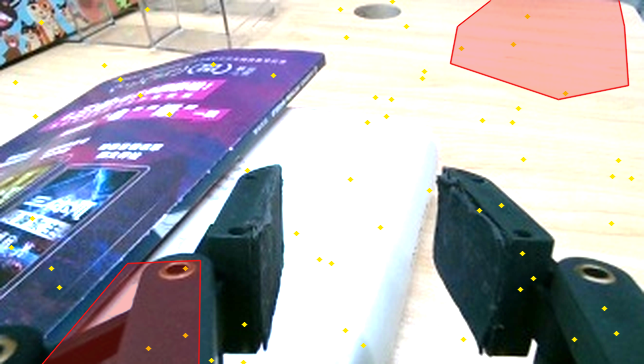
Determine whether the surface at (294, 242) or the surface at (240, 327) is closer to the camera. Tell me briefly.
Pretty sure it's the surface at (240, 327).
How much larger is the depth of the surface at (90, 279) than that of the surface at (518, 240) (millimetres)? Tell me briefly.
The gap is 57 millimetres.
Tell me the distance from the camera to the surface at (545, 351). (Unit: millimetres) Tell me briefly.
Its depth is about 70 millimetres.
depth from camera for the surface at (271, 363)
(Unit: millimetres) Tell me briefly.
About 117 millimetres from the camera.
